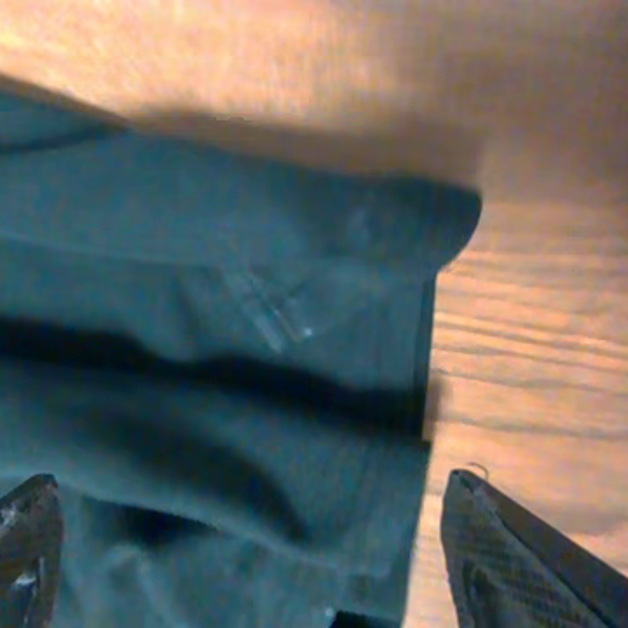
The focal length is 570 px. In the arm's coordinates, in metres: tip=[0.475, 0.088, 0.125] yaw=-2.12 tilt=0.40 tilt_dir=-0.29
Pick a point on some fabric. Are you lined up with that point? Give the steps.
Fabric: at (21, 290)
Where the gripper would land: (284, 386)
Offset right in the picture ≈ -0.110 m
Offset up in the picture ≈ 0.037 m
Picture right, in the arm's axes = (cos(yaw), sin(yaw)) = (cos(-2.12), sin(-2.12)) = (-0.522, -0.853)
Picture up, in the arm's axes = (-sin(yaw), cos(yaw)) = (0.853, -0.522)
Move = offset right × picture right + offset up × picture up = -0.110 × (-0.522, -0.853) + 0.037 × (0.853, -0.522) = (0.089, 0.075) m
Goal = tip + move = (0.475, 0.088) + (0.089, 0.075) = (0.564, 0.163) m
Length of the move = √(0.089² + 0.075²) = 0.116 m
Lined up (within 0.02 m)? 0.116 ≥ 0.02, so no
